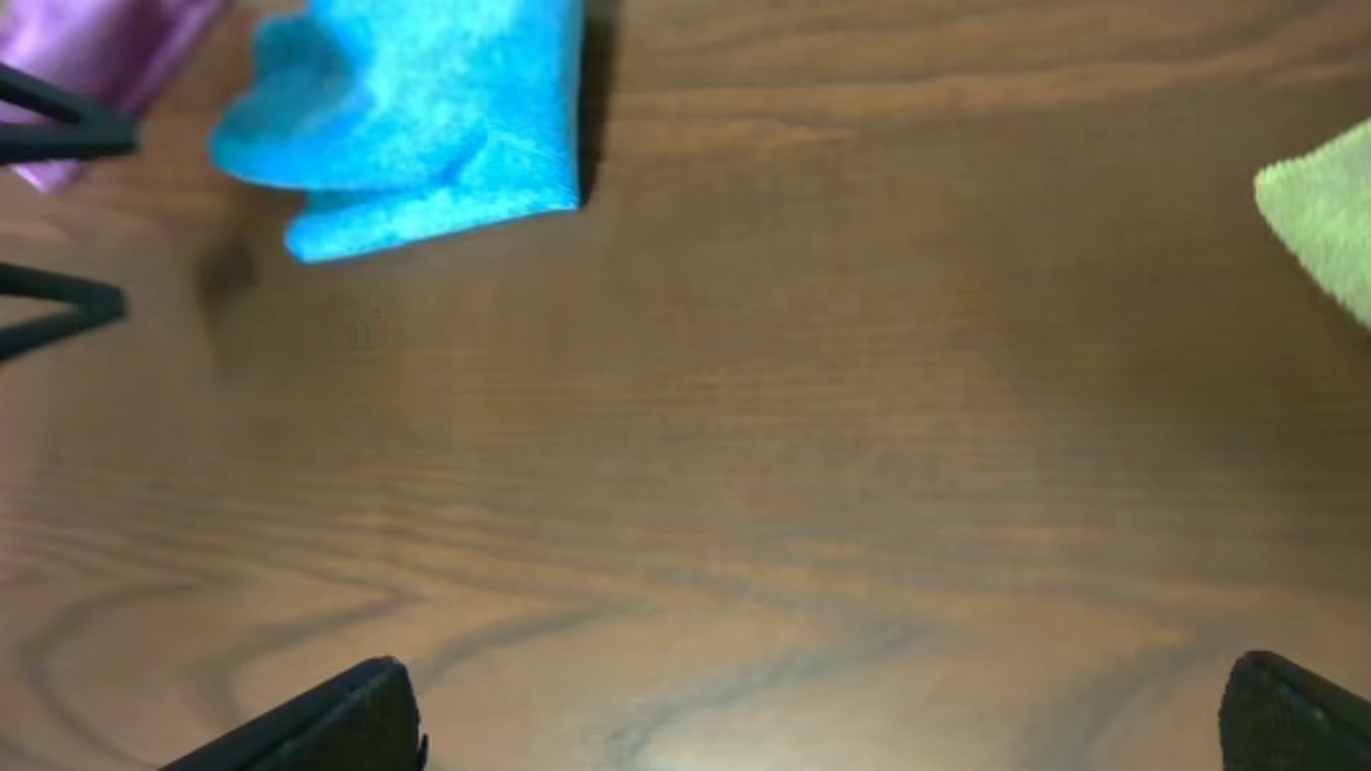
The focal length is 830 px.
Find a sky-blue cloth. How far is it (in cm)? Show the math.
Pixel: (402, 116)
Endpoints: (213, 142), (578, 69)
Size in pixels = √((578 - 213)² + (142 - 69)²) = 372 px
Real size ≈ 14.9 cm
Depth = focal length · real size / size in pixels = 830 · 14.9 / 372 = 33.2 cm
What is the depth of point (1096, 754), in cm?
23.3
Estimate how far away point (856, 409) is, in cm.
28.3
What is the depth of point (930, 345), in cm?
28.1
